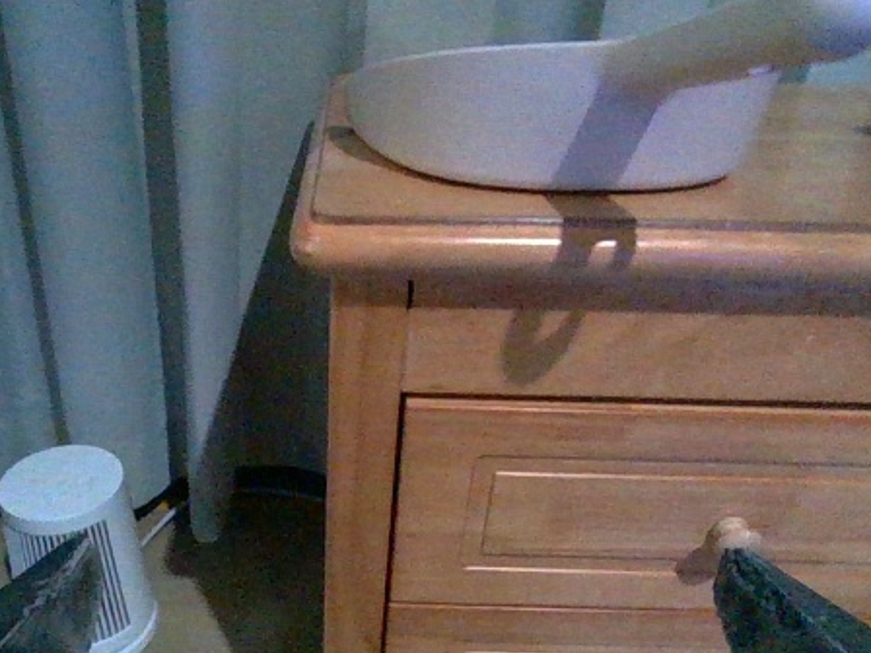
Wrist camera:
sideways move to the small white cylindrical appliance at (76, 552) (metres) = left 0.04
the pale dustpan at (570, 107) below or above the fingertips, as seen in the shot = above
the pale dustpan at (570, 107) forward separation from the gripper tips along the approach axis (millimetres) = 276
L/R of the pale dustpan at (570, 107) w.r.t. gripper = right
